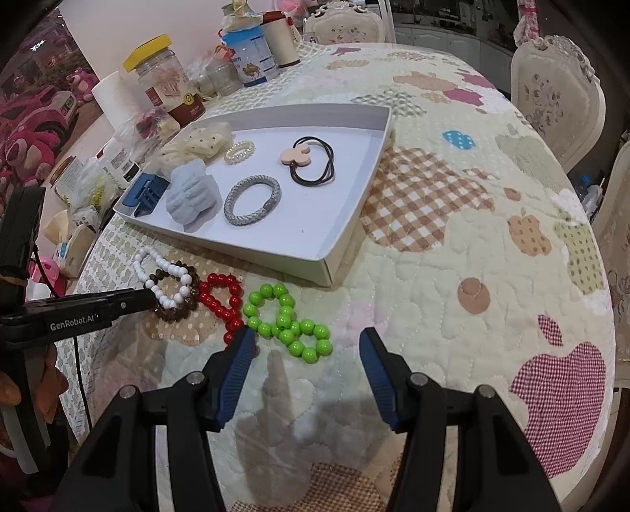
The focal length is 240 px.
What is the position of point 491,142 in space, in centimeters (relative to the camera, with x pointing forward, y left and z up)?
(19.5, -22.8, 15.4)

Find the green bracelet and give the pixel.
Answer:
[291,319]

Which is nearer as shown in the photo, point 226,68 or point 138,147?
point 138,147

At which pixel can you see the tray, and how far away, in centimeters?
(351, 219), 14.7 centimeters

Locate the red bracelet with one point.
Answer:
(223, 295)

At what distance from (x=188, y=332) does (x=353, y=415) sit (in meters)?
0.136

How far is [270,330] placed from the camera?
5.97 inches

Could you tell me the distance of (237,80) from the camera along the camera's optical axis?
483mm

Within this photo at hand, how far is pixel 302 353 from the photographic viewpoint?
0.138 m

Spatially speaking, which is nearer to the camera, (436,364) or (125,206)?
(436,364)

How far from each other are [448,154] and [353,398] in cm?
24.1

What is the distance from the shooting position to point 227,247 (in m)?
0.168

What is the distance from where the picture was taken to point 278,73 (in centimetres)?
47.5

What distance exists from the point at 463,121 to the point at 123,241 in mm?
495

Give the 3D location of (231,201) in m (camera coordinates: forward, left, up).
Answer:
(0.223, 0.071, 0.066)

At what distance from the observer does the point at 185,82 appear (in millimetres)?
382

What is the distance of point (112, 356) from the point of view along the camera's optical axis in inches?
7.09

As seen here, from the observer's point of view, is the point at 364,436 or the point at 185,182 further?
the point at 185,182

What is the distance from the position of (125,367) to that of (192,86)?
0.593 m

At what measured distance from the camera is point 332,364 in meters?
0.136
